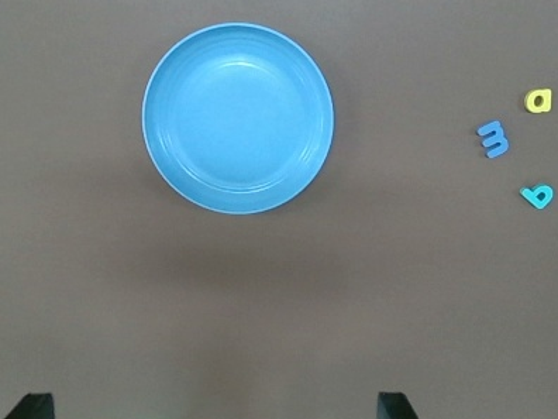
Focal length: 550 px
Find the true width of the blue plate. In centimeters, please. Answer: Close to 19.8 centimeters.
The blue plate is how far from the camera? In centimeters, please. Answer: It's roughly 58.1 centimeters from the lens.
